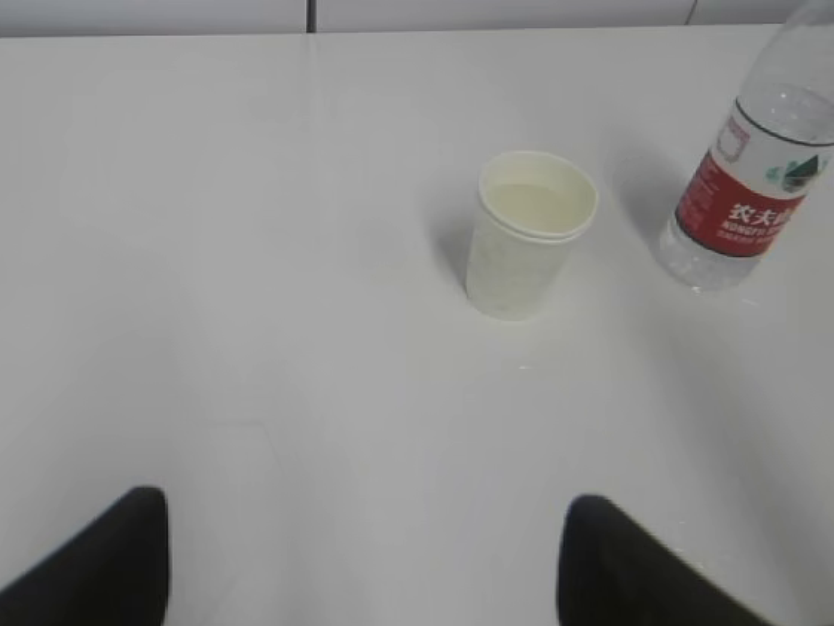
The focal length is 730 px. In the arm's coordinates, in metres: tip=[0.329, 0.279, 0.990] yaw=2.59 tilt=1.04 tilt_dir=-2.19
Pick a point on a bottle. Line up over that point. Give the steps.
Bottle: at (754, 186)
Going straight down, the gripper lands: below the image
Offset right in the image: about 0.240 m
Offset up in the image: about 0.286 m
Image right, in the arm's axes = (cos(yaw), sin(yaw)) = (cos(2.59), sin(2.59)) = (-0.852, 0.524)
Image up, in the arm's axes = (-sin(yaw), cos(yaw)) = (-0.524, -0.852)
Move = offset right * image right + offset up * image up = 0.240 * (-0.852, 0.524) + 0.286 * (-0.524, -0.852) = (-0.354, -0.118) m
Target = tip + move = (0.329, 0.279) + (-0.354, -0.118) = (-0.025, 0.161) m
Length of the move = sqrt((-0.354)^2 + (-0.118)^2) = 0.373 m
Already lined up (within 0.02 m)? 0.373 >= 0.02, so no
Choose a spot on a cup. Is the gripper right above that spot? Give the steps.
Cup: at (529, 235)
Going straight down, the gripper lands: below the image
Offset right in the image: about 0.109 m
Offset up in the image: about 0.249 m
Image right, in the arm's axes = (cos(yaw), sin(yaw)) = (cos(2.59), sin(2.59)) = (-0.852, 0.524)
Image up, in the arm's axes = (-sin(yaw), cos(yaw)) = (-0.524, -0.852)
Move = offset right * image right + offset up * image up = 0.109 * (-0.852, 0.524) + 0.249 * (-0.524, -0.852) = (-0.223, -0.155) m
Target = tip + move = (0.329, 0.279) + (-0.223, -0.155) = (0.106, 0.124) m
Length of the move = sqrt((-0.223)^2 + (-0.155)^2) = 0.272 m
Lined up (within 0.02 m)? 0.272 >= 0.02, so no
